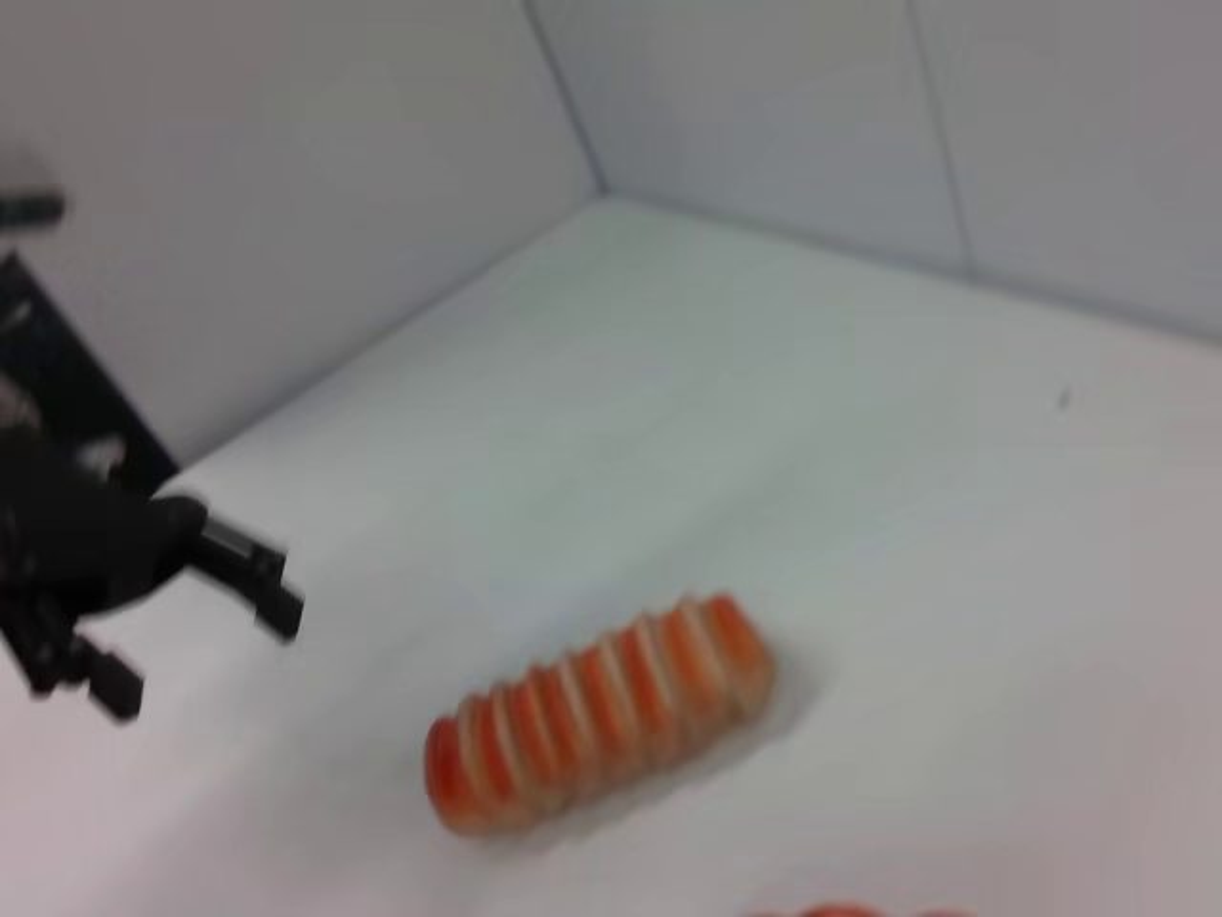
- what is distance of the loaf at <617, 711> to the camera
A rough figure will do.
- 50 centimeters
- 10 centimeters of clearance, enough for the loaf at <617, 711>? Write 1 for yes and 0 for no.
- 1
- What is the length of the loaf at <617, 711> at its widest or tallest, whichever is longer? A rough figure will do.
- 16 centimeters
